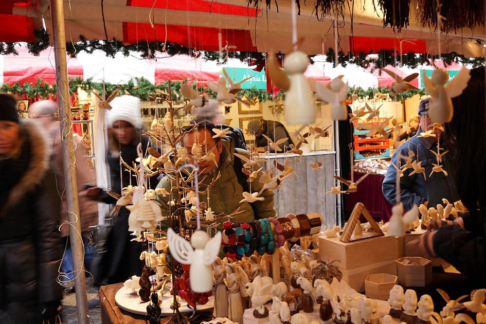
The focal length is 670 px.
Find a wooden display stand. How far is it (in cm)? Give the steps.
Location: (361, 252)
Opposite edges: (319, 243), (395, 260)
Size in the image = sqrt((395 - 319)**2 + (260 - 243)**2) = 78 px
True size ~ 23.6 cm
Depth = focal length * true size / size in the image = 670 * 23.6 / 78 = 202.7 cm
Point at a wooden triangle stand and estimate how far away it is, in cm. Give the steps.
Location: (355, 221)
Opposite edges: (343, 241), (371, 214)
Size in the image = sqrt((371 - 343)**2 + (241 - 214)**2) = 39 px
True size ~ 11.7 cm
Depth = focal length * true size / size in the image = 670 * 11.7 / 39 = 201.0 cm
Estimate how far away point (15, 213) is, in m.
2.231
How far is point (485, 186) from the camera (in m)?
1.706
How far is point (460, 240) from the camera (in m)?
1.772
